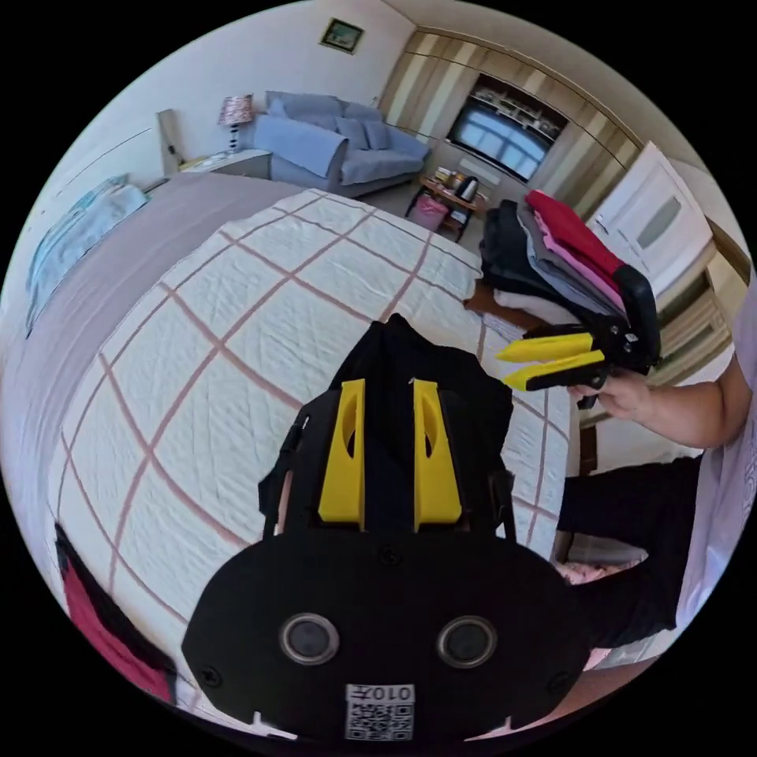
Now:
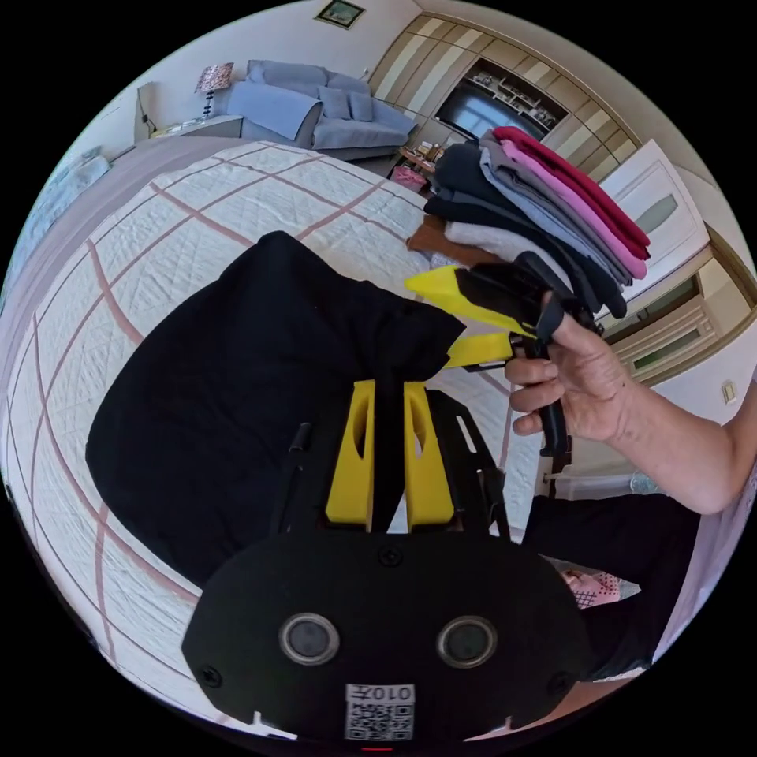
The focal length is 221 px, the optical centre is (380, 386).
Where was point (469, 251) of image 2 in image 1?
[516, 313]
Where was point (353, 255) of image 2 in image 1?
[433, 323]
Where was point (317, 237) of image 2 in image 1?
[404, 307]
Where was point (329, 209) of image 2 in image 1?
[402, 275]
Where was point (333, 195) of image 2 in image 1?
[400, 259]
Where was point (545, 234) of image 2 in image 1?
[570, 302]
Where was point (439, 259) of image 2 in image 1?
[491, 318]
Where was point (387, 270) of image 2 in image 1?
[456, 332]
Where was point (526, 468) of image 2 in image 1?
[558, 472]
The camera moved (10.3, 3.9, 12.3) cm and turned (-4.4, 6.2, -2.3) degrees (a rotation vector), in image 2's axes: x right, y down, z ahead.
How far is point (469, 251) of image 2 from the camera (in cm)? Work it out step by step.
Same point in image 1: (516, 313)
Lens distortion: too large to triangulate
Depth ≈ 30.0 cm
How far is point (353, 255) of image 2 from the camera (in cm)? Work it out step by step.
Same point in image 1: (433, 323)
Lens distortion: too large to triangulate
Depth ≈ 29.2 cm
